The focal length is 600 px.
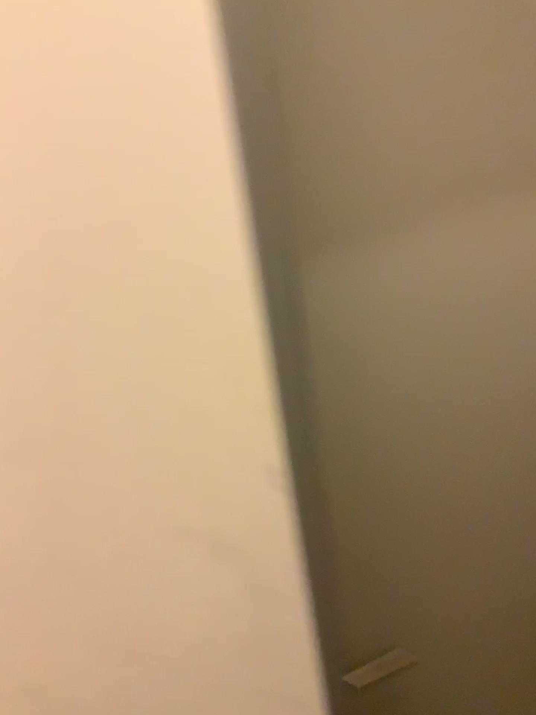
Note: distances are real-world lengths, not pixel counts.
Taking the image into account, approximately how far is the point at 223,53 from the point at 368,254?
0.34 metres

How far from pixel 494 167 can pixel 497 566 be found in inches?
24.3

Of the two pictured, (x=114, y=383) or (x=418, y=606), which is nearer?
(x=114, y=383)

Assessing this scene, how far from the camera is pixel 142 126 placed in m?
0.44

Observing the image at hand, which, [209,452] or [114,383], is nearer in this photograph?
[114,383]

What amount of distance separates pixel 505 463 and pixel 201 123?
0.70m

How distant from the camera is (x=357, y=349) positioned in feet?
2.55

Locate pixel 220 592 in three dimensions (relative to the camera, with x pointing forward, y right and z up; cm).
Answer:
(58, -4, -23)

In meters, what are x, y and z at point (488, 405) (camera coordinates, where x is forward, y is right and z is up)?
(0.86, 0.32, -0.08)

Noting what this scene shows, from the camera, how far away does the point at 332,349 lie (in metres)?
0.79

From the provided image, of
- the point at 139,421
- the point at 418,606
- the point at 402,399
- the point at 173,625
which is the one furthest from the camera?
the point at 418,606

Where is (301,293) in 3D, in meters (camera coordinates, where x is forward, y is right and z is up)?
(0.77, 0.04, 0.07)

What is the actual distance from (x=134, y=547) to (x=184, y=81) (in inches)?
15.2

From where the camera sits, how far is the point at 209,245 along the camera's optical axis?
47cm

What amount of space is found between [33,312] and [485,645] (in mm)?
928

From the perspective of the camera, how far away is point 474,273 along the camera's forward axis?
30.9 inches

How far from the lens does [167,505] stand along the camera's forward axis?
0.54 metres

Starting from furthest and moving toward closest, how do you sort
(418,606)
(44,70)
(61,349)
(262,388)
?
(418,606), (262,388), (61,349), (44,70)

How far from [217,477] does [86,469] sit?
0.12m

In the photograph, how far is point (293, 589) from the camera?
0.59 meters

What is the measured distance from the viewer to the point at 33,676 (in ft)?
1.74

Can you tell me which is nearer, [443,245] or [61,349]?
[61,349]

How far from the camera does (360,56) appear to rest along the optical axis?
646 millimetres
